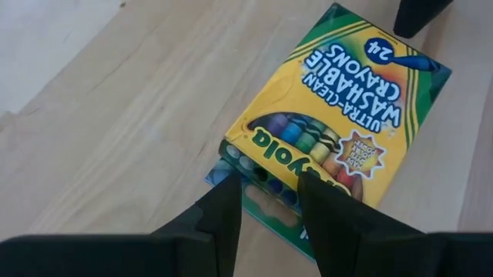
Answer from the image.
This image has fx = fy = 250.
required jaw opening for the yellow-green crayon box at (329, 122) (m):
0.07
